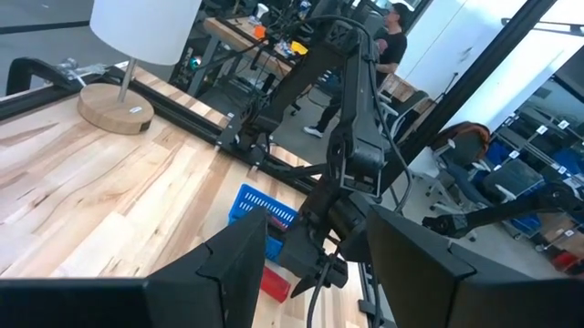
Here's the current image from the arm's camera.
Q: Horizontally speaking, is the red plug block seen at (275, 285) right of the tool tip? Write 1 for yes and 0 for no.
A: 0
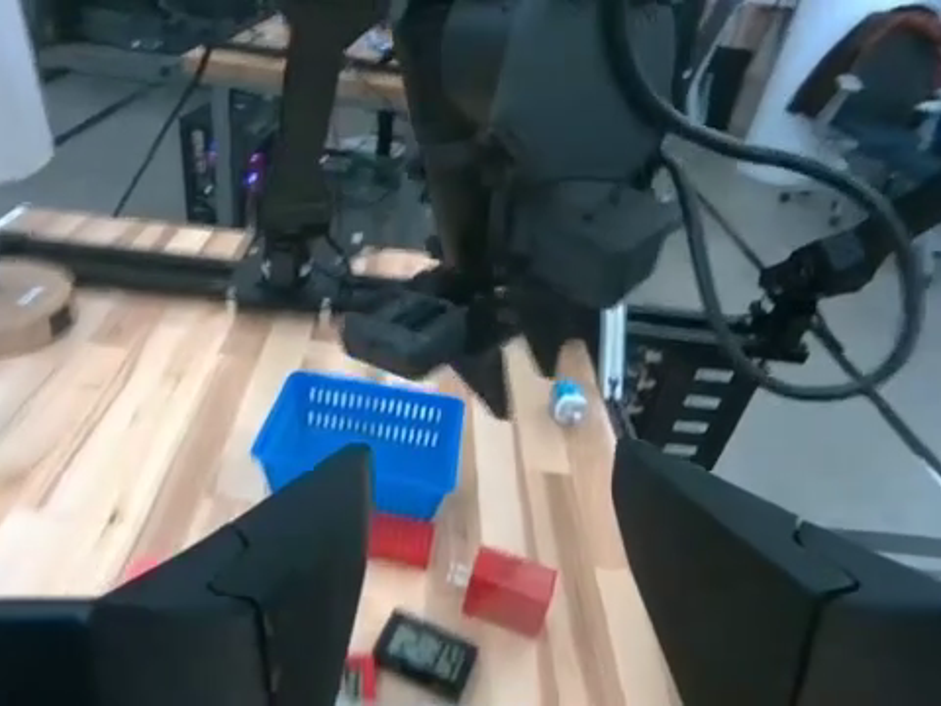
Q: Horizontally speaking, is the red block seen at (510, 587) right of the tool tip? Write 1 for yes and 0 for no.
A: 1
